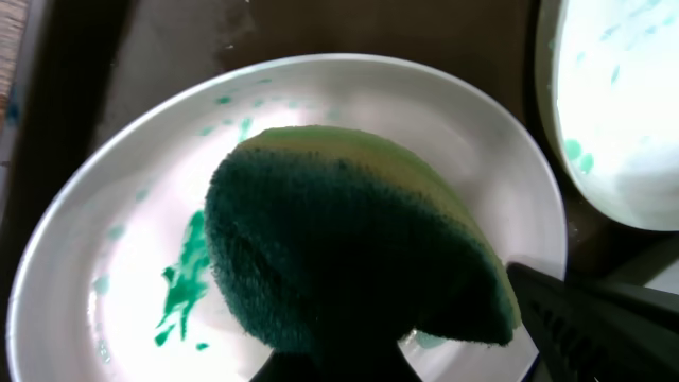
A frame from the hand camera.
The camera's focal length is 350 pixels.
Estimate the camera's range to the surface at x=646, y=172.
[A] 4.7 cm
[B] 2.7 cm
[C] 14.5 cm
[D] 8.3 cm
[C] 14.5 cm
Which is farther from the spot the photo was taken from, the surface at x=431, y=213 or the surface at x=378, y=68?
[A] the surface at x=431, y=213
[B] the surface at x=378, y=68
[B] the surface at x=378, y=68
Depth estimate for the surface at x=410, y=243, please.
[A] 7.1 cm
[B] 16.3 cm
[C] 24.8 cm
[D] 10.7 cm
[A] 7.1 cm
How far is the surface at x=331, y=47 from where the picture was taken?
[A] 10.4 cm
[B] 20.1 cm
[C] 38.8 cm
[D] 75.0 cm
[A] 10.4 cm
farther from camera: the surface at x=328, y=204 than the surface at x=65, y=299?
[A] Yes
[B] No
[B] No
